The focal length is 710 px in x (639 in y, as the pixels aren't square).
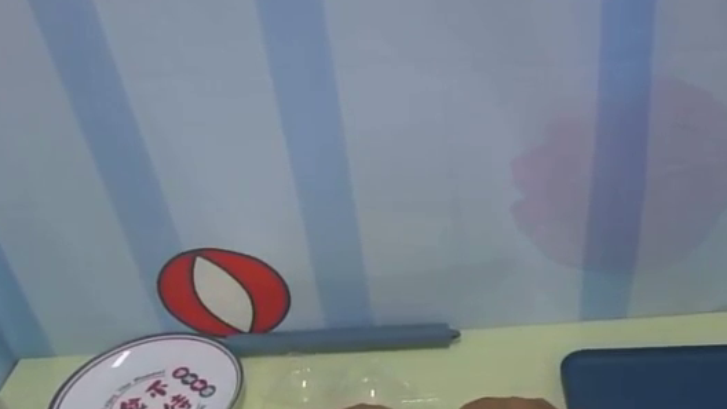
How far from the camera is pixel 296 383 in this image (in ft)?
2.424

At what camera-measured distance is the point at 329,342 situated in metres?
0.787

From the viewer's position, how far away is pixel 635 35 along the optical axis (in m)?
0.614

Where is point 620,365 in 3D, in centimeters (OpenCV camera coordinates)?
(26.4, 18.4, 71.2)

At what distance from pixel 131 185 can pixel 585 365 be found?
19.56 inches

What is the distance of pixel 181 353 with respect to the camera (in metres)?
0.790

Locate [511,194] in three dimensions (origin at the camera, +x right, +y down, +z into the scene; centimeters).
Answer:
(14.6, -1.1, 69.6)

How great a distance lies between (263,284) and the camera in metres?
0.764

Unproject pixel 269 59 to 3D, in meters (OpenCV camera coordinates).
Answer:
(-0.080, -0.136, 0.624)

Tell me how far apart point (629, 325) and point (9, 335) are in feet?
2.278

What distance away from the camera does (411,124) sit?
0.656 meters

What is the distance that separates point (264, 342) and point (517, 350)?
277 millimetres

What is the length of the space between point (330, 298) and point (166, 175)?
0.734ft

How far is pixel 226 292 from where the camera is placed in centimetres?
77.1

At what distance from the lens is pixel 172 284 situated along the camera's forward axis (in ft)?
2.538

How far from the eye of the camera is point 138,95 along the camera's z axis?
2.120 feet
